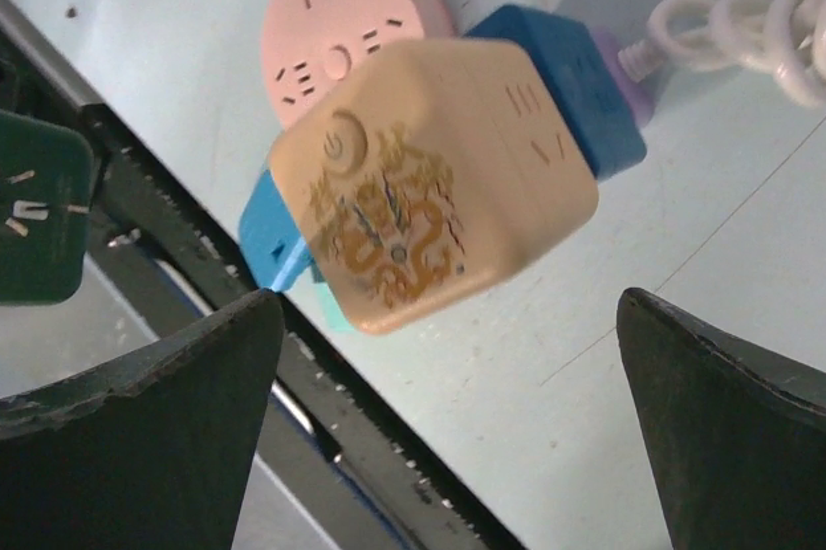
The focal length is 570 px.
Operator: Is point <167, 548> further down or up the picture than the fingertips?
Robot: down
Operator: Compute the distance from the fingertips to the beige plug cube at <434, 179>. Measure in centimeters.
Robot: 4.3 cm
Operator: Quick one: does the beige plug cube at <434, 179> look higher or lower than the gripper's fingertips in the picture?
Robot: higher
